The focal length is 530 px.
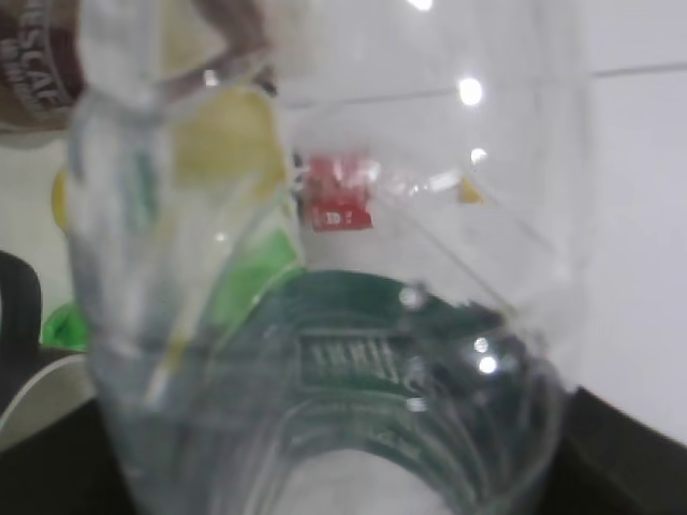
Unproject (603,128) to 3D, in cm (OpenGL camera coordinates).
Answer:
(18.9, 8.0, -38.9)

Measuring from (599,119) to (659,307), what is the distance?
14.1 cm

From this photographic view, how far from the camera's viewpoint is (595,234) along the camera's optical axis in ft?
1.252

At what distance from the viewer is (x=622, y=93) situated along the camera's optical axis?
1.287 ft

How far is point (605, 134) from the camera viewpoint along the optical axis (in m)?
0.388

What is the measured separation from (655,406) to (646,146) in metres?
0.183

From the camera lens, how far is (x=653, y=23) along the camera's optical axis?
0.391 m

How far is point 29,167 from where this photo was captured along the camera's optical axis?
240mm

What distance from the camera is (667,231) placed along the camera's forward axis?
37.8 cm

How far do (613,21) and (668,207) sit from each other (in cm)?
14.3

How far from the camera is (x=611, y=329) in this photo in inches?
14.69

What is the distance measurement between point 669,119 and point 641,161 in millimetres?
36

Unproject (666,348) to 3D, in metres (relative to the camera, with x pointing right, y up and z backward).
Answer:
(0.222, -0.077, -0.369)

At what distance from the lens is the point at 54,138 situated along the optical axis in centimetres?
25.7

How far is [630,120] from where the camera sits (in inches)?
15.32

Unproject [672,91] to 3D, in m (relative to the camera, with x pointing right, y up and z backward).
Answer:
(0.237, 0.106, -0.386)
